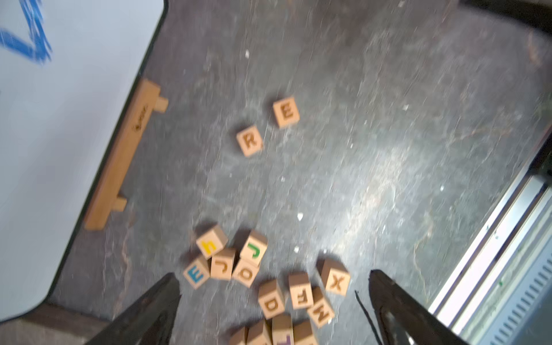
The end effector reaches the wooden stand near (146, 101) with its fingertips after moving 16 cm left, 5 cm up and 19 cm forward.
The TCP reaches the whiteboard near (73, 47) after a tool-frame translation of 20 cm left, 10 cm up and 16 cm forward.
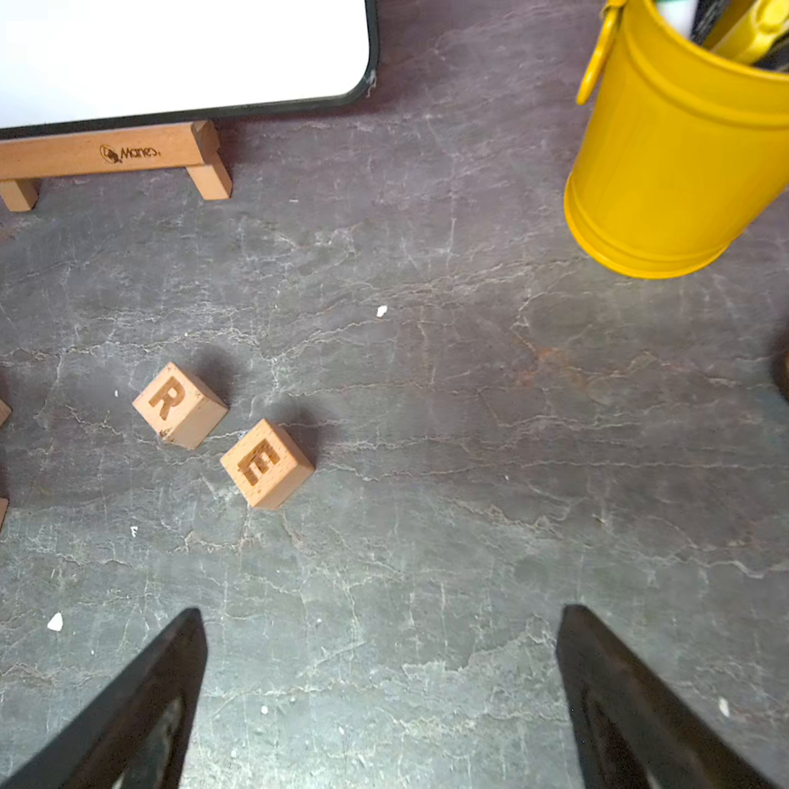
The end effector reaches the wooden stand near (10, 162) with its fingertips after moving 23 cm left, 8 cm up and 23 cm forward.
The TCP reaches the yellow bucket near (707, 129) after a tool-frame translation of 12 cm right, 9 cm up and 12 cm forward.
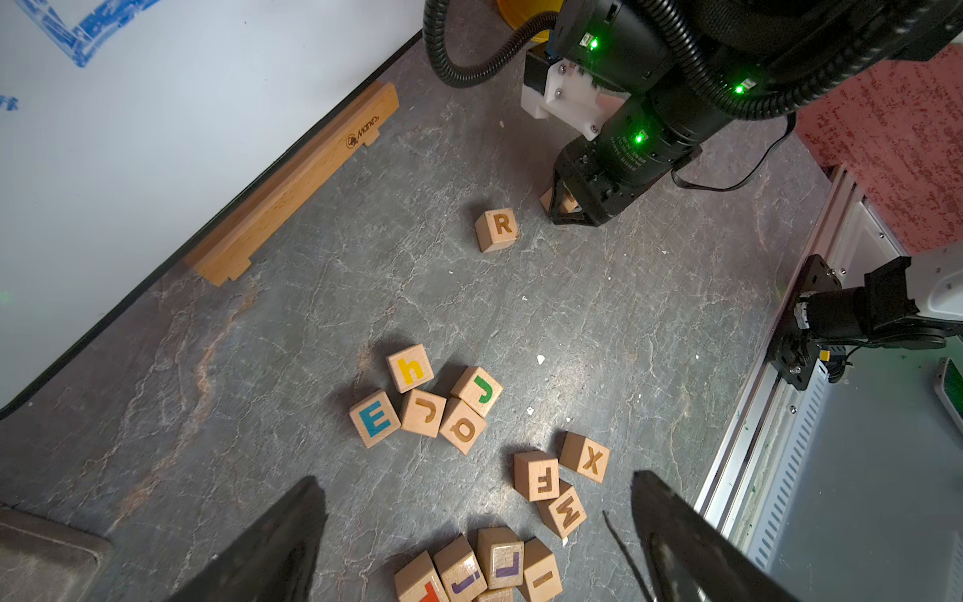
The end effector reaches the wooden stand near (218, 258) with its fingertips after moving 16 cm left, 1 cm up and 14 cm forward.
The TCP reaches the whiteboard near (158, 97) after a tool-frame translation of 16 cm left, 10 cm up and 13 cm forward.
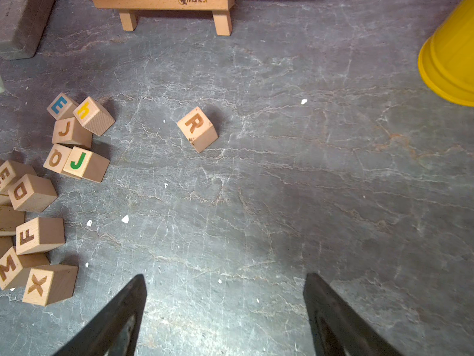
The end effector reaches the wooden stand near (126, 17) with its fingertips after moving 15 cm left, 15 cm up and 30 cm forward.
